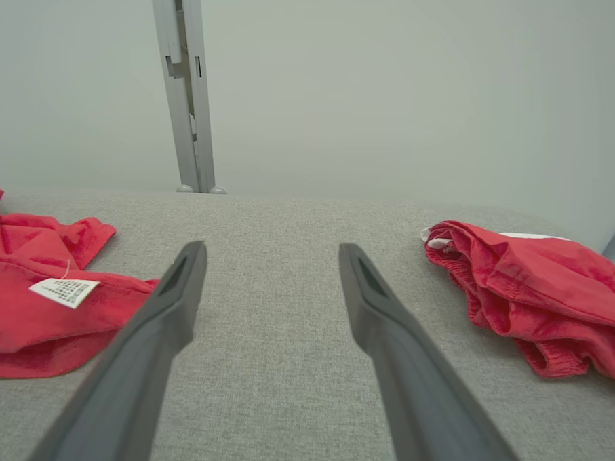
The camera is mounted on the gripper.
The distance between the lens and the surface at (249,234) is 33.3 centimetres.
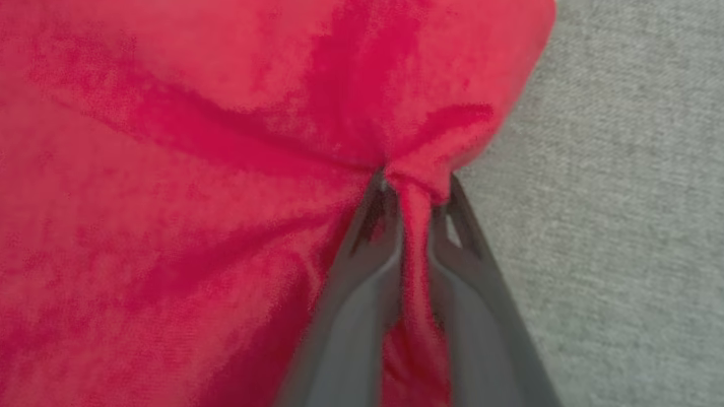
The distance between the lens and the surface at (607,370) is 10.1 centimetres.
